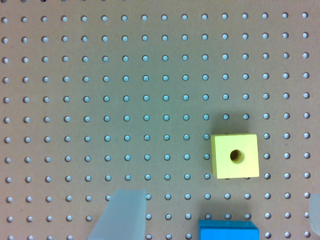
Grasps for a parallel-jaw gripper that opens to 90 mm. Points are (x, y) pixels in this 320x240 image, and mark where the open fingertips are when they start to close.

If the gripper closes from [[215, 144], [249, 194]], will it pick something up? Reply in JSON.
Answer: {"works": false, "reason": "finger_hits_object"}

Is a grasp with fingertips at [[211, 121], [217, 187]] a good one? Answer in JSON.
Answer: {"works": true}

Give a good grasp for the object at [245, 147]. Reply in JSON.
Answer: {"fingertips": [[203, 155], [261, 152]]}

